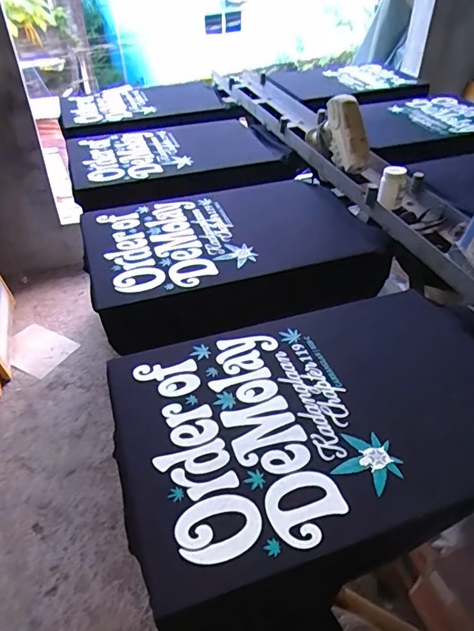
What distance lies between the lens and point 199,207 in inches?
49.50

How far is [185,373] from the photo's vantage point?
0.77 metres

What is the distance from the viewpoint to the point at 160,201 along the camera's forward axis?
1.29 metres

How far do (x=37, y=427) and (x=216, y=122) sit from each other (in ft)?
4.51

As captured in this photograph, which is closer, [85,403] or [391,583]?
[391,583]

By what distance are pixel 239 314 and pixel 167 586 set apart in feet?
2.13

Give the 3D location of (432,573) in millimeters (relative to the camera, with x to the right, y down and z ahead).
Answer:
(452, 596, 1080)

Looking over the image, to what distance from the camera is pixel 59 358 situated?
2.05m

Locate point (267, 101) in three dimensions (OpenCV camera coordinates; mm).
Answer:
(143, -1009, 2203)

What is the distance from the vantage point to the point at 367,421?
0.69 metres

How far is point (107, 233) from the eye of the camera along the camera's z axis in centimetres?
114.4

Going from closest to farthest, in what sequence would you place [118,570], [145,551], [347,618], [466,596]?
1. [145,551]
2. [347,618]
3. [466,596]
4. [118,570]

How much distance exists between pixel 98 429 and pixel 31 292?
100.4 centimetres

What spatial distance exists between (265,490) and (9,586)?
1.14 m

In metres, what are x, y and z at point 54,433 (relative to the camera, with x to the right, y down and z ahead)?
(-0.686, 0.442, 1.752)

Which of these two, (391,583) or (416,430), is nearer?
(416,430)

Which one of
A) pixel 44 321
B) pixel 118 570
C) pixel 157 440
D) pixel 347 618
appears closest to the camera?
pixel 157 440

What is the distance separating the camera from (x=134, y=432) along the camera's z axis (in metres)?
0.69

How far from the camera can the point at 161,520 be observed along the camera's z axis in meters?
0.58

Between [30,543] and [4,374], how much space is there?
0.74 meters

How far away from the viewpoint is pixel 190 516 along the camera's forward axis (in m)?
0.58

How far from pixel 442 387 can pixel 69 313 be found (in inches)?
75.70

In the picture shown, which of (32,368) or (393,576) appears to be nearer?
(393,576)
